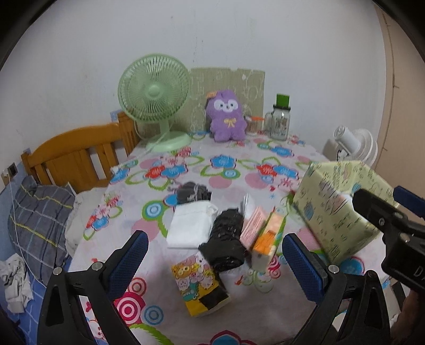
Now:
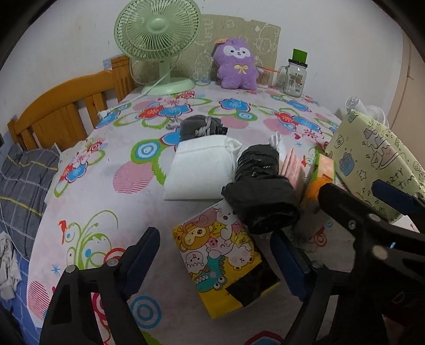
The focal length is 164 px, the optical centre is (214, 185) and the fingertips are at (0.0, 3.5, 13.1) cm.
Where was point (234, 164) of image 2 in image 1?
[212, 224]
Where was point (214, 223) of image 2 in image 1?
[194, 264]
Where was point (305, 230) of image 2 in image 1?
[257, 267]
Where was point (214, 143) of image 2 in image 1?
[199, 208]
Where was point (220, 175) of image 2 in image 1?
[201, 233]
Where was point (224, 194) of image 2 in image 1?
[199, 249]
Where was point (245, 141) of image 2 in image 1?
[225, 201]
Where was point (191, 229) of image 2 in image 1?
[181, 267]
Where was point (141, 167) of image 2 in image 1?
[150, 223]
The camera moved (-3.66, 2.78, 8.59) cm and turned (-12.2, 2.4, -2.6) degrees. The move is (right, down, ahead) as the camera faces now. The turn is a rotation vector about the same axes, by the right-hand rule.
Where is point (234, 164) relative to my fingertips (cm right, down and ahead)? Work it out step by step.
Match in image 1: (212, 224)
Lens distortion: small
Without the rotation = (212, 224) rotated by (12.2, -2.4, 2.6) degrees = (204, 188)
Parallax in x = 204 - 234 = -30 px
Pixels from centre = 204 - 214 = -10 px
Depth = (focal length * move right - pixels from centre * move ahead) / parallax = (164 * (-3.66) - (-10) * 8.59) / (-30) = (-600.24 - (-85.9)) / (-30) = -514.34 / (-30) = 17.1 cm
Right of the camera = (x - centre x) * depth / focal length = (234 - 214) * 17.1 / 164 = 2.1 cm
Down from the camera = (y - centre y) * depth / focal length = (164 - 185) * 17.1 / 164 = -2.2 cm
Offset = (right, down, depth) - fingertips = (2.1, -2.2, 17.1) - (0.0, 3.5, 13.1) = (2.1, -5.7, 4.0) cm
Between the fingers? no
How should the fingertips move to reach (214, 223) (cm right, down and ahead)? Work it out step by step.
Match in image 1: (194, 264)
Lens distortion: too large to triangulate
Depth by eye ≈ 11.4 cm
Right of the camera = (x - centre x) * depth / focal length = (214 - 214) * 11.4 / 164 = 0.0 cm
Down from the camera = (y - centre y) * depth / focal length = (223 - 185) * 11.4 / 164 = 2.6 cm
Offset = (right, down, depth) - fingertips = (0.0, 2.6, 11.4) - (0.0, 3.5, 13.1) = (0.0, -0.9, -1.7) cm
Between the fingers? maybe
